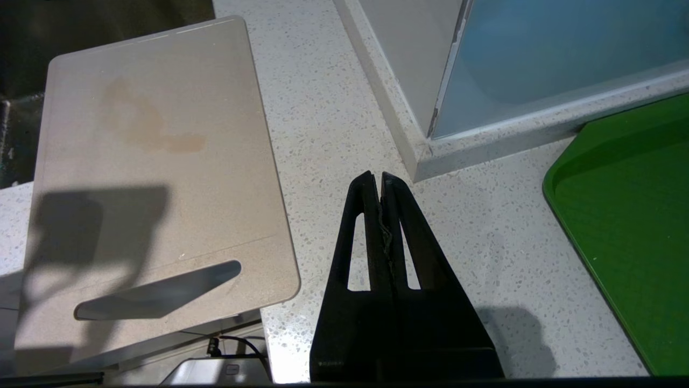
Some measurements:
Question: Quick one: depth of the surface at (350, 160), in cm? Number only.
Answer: 38.9

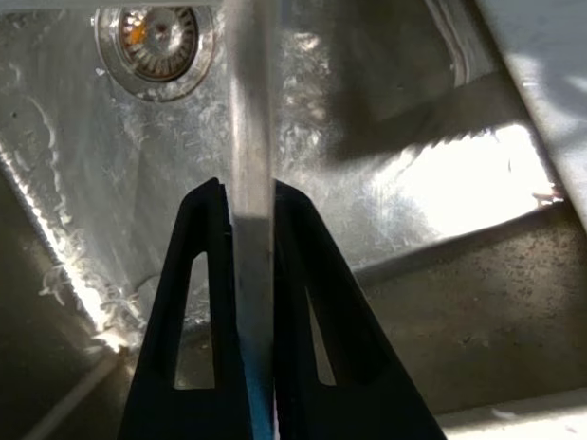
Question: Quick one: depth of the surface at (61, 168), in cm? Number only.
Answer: 64.8

